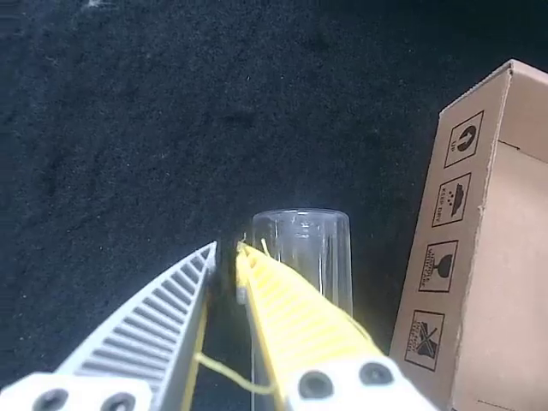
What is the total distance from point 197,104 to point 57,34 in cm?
8.3

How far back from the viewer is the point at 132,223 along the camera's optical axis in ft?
0.626

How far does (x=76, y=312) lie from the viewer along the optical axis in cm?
17.8

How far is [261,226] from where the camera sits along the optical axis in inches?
6.87

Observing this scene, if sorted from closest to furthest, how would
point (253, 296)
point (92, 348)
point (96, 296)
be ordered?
1. point (92, 348)
2. point (253, 296)
3. point (96, 296)

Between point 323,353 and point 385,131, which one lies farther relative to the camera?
point 385,131

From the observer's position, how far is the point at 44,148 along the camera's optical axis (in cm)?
19.3

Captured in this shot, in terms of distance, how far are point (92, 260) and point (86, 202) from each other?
2.9cm

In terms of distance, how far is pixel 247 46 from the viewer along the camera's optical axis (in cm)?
22.4

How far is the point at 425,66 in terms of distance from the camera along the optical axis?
23.9 centimetres

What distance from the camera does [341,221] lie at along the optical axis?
174 millimetres

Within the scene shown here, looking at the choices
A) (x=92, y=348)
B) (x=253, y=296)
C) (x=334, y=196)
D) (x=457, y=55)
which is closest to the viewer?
(x=92, y=348)

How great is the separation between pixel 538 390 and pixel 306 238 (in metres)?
0.153

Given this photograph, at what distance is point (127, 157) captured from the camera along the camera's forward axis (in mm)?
198

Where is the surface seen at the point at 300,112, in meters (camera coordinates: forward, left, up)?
(0.219, -0.019, 0.050)

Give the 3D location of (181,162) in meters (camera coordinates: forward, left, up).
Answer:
(0.202, 0.044, 0.020)

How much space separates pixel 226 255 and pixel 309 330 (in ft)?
0.335

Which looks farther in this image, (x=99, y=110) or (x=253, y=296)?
(x=99, y=110)

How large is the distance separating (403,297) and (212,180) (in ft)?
0.377

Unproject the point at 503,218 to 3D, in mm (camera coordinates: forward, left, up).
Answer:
(220, -134, -10)

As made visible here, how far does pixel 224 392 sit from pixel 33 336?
8.9 cm

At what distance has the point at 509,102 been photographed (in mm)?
196
